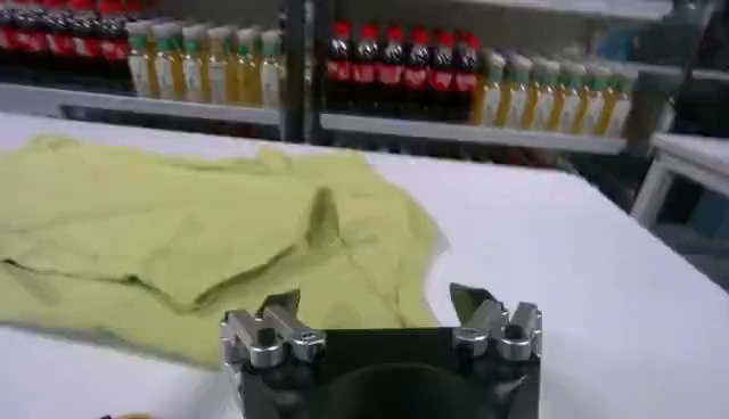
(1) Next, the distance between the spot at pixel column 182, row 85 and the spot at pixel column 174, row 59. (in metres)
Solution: ~0.070 metres
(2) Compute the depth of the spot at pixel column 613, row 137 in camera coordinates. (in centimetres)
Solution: ~109.2 centimetres
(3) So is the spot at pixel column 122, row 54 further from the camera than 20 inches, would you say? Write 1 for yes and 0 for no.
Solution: 1
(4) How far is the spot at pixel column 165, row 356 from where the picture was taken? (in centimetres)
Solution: ~21.6 centimetres
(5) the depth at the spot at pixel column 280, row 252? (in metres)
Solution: ~0.318 metres
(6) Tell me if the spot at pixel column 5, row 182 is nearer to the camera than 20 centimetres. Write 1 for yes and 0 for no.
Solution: 0
